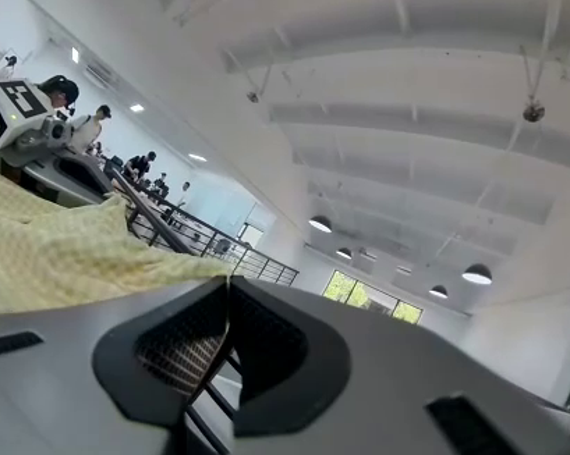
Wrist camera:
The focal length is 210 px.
The surface at (402, 237) appears at a camera distance of 6.1 m.
Of the surface at (282, 188) and the surface at (261, 41), the camera is closer to the surface at (261, 41).
As for the surface at (385, 212) and the surface at (367, 118), the farther away is the surface at (385, 212).
